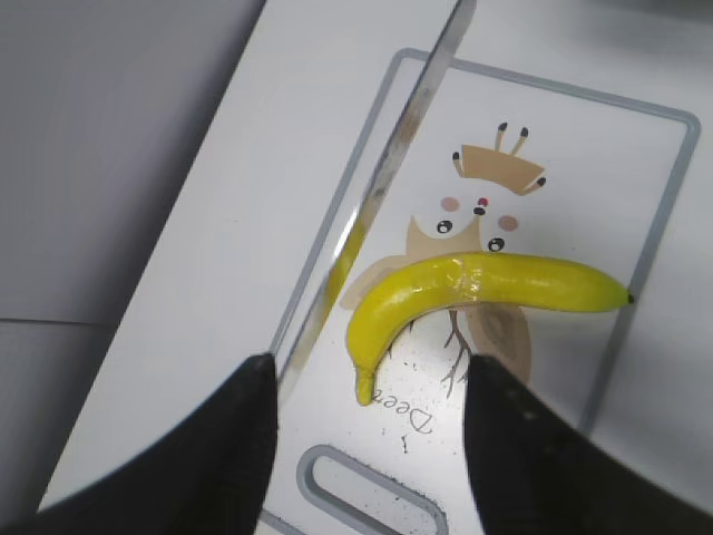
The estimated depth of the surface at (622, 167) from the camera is 0.36 meters.
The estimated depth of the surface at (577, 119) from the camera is 0.37 meters.
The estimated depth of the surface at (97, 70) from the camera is 0.43 meters.
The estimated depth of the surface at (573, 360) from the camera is 0.36 meters.
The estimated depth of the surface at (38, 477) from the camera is 0.50 meters.
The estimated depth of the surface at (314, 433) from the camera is 0.40 meters.
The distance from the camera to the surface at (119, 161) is 0.48 meters.
